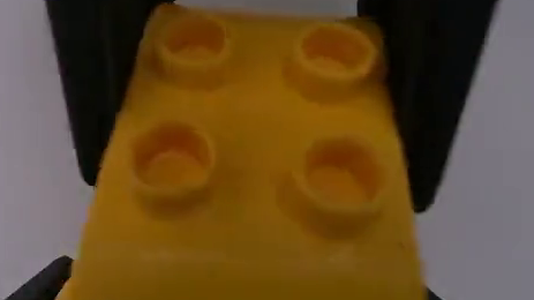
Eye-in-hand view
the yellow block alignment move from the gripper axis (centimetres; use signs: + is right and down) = (0.3, -4.2)
